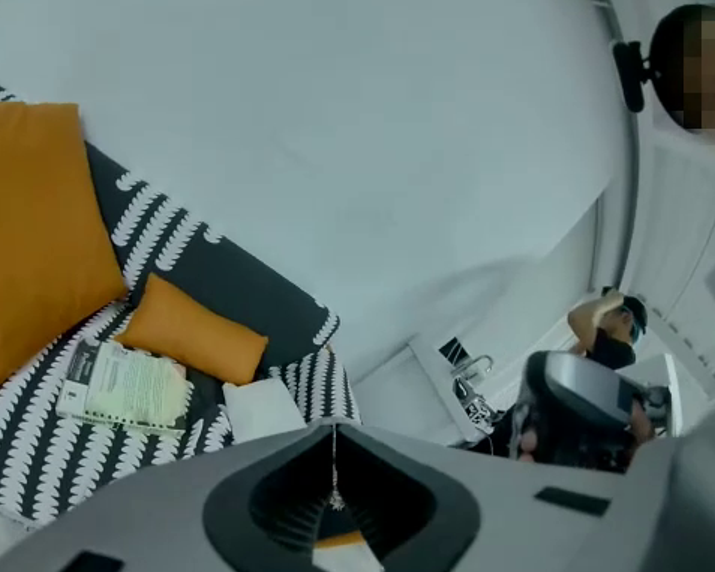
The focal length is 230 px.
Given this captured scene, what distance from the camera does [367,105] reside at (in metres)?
0.541

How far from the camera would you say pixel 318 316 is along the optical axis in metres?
0.766

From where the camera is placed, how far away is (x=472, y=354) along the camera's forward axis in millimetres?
1424

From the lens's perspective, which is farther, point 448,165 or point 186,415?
point 448,165

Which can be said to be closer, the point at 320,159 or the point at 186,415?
the point at 186,415

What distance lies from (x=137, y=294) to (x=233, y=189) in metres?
0.389

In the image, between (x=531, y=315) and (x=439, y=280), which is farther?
(x=531, y=315)

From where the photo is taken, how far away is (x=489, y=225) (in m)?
0.877

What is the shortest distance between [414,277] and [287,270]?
1.591ft

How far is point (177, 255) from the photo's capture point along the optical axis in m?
0.485

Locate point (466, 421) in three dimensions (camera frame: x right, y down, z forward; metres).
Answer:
(0.425, 0.500, 0.726)

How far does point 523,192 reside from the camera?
84.5 cm

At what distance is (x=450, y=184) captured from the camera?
734 millimetres

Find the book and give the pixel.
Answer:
[129, 385]

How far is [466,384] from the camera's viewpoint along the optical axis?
2.867 feet

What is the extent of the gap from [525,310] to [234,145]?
1.843 metres

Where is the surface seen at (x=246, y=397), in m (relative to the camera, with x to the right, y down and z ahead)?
(-0.282, 0.282, 0.491)

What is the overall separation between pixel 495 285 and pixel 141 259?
4.650 ft
